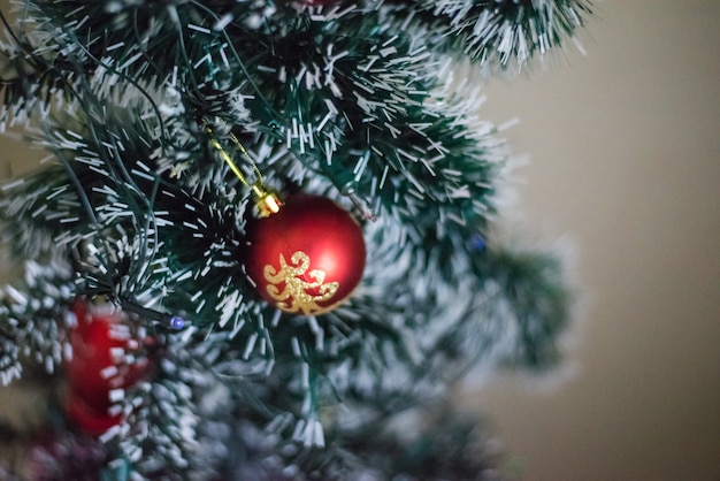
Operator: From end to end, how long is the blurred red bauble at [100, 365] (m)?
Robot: 0.061 m
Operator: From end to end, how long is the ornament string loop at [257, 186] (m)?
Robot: 0.048 m
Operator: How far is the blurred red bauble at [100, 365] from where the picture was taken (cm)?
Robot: 43.4 cm
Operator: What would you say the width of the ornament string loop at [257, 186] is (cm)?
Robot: 0.9 cm
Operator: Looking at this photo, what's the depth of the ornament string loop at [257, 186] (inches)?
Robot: 15.3 in
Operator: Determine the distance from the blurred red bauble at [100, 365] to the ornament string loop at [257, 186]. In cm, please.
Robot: 12.2 cm
